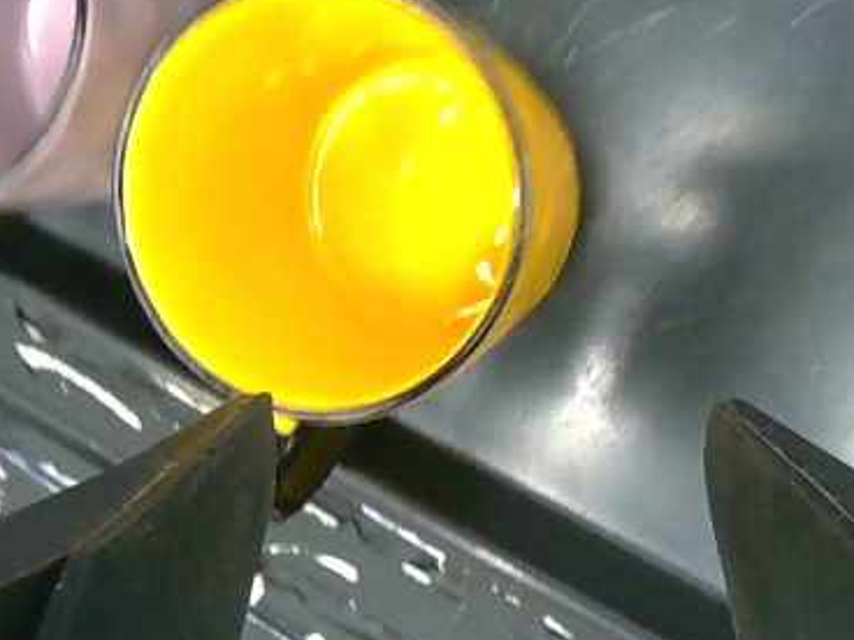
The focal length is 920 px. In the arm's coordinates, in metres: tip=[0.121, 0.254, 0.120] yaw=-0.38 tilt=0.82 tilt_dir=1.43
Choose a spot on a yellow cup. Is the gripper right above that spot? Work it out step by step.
Yellow cup: at (351, 182)
Where the gripper would land: (590, 340)
Gap right in the picture ≈ -0.065 m
Gap up in the picture ≈ 0.045 m
Picture right, in the arm's axes = (cos(yaw), sin(yaw)) = (cos(-0.38), sin(-0.38)) = (0.929, -0.371)
Picture up, in the arm's axes = (-sin(yaw), cos(yaw)) = (0.371, 0.929)
Move = gap right · picture right + gap up · picture up = -0.065 · (0.929, -0.371) + 0.045 · (0.371, 0.929) = (-0.044, 0.066) m
Target = tip + move = (0.121, 0.254) + (-0.044, 0.066) = (0.077, 0.320) m
Distance to move = √((-0.044)² + 0.066²) = 0.079 m
Lined up (within 0.02 m)? 0.079 ≥ 0.02, so no
